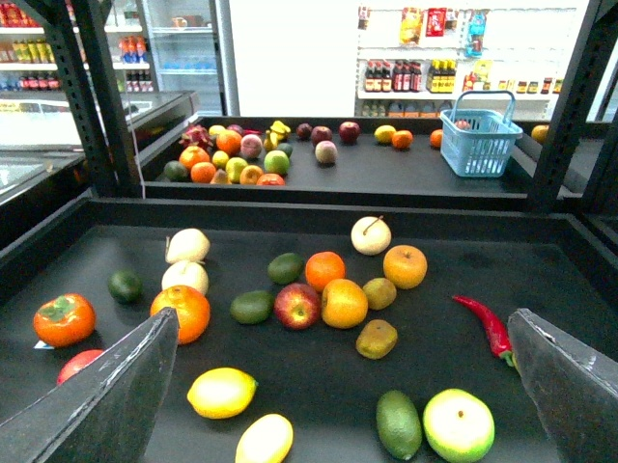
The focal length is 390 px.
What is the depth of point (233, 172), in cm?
124.4
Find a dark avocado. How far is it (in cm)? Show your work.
Location: (252, 306)
Edge pixels: (230, 307), (272, 307)
Span in the image = 272 - 230 = 42 px
Actual span ≈ 7.6 cm
Distance = focal length · actual span / span in the image = 390 · 7.6 / 42 = 70.6 cm
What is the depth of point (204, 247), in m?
0.851
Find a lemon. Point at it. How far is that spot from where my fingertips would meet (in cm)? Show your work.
Where the fingertips would meet: pixel (339, 322), depth ≈ 10.0 cm
Lemon: pixel (223, 394), depth ≈ 52.3 cm
Ahead = object depth - fingertip depth = 52.3 - 10.0 = 42.3 cm
Right of the fingertips ≈ -12.5 cm
Down from the fingertips ≈ 19.3 cm
Straight-line distance = √(ahead² + right² + down²) = √(42.3² + (-12.5)² + 19.3²) = 48.1 cm
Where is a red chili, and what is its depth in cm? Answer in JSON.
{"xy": [488, 325], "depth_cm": 66.2}
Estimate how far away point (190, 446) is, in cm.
50.9
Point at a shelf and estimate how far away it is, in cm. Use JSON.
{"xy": [435, 363], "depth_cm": 61.6}
